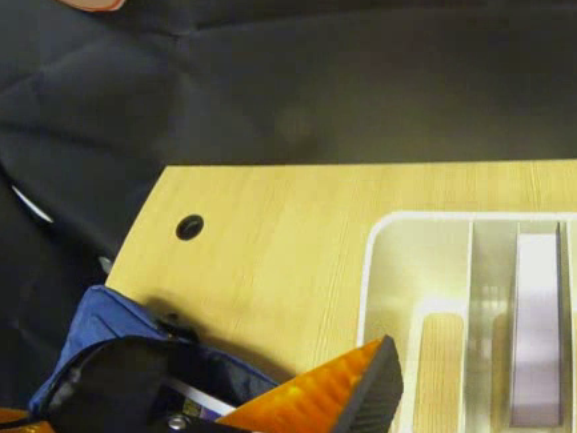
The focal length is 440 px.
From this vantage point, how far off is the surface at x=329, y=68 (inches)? It's 17.7 in away.
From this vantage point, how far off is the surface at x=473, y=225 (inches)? It's 12.8 in away.
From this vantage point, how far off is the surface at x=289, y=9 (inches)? It's 15.1 in away.
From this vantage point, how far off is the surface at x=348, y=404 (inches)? It's 4.4 in away.
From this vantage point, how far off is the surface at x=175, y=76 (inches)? It's 21.3 in away.
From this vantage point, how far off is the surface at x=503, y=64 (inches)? It's 14.6 in away.
